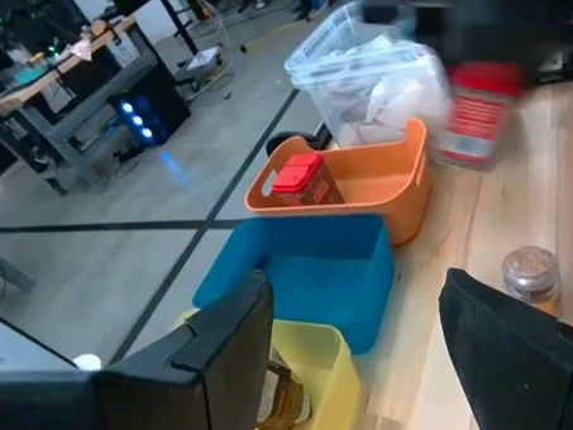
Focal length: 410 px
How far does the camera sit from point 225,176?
114.9in from the camera.

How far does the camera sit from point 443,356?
13.7in from the camera.

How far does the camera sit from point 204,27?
227.4in from the camera.

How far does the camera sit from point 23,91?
131.4in from the camera.

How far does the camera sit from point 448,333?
3.7in from the camera.

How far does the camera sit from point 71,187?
166.2in from the camera.

